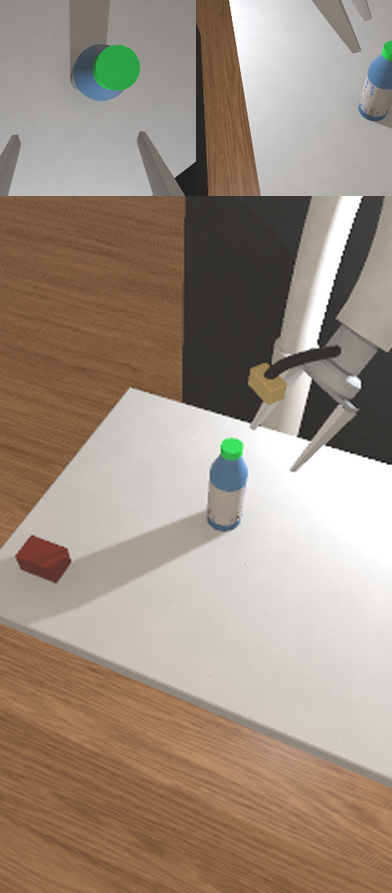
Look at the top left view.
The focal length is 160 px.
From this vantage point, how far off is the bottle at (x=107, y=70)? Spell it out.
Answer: One hundred six millimetres
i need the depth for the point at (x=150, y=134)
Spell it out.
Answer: Two hundred eighty-eight millimetres
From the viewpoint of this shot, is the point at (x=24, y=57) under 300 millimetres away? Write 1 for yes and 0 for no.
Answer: 1
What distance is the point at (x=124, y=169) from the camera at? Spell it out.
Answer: Two hundred eighty-three millimetres
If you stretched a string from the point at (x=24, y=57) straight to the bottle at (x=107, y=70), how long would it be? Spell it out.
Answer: One hundred eighty-two millimetres
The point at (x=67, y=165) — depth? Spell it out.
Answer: Two hundred sixty-three millimetres
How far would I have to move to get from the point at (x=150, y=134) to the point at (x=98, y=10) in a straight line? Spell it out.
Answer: Two hundred twenty-two millimetres
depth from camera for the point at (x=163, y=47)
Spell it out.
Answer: Two hundred seventy-nine millimetres
